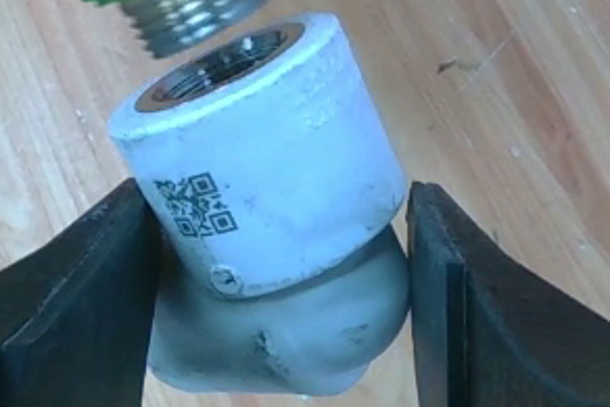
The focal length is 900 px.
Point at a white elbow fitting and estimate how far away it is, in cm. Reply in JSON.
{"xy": [251, 136], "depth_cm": 11.6}
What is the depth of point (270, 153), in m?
0.12
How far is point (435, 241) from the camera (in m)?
0.12
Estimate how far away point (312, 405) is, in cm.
30.5
